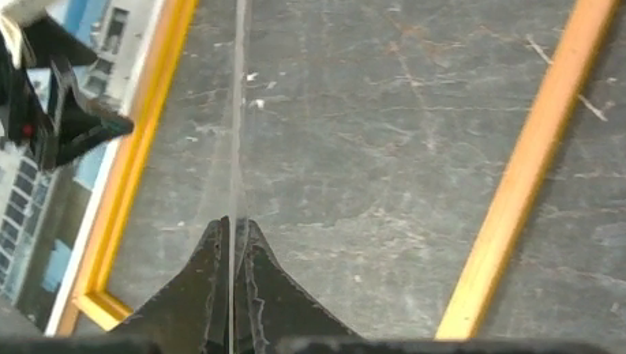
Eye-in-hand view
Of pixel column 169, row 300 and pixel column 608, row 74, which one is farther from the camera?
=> pixel column 608, row 74
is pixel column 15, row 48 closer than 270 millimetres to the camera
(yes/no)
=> no
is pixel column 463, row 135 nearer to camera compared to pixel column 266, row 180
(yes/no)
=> yes
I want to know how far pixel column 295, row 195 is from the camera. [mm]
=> approx. 460 millimetres
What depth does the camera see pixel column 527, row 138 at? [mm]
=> approx. 385 millimetres
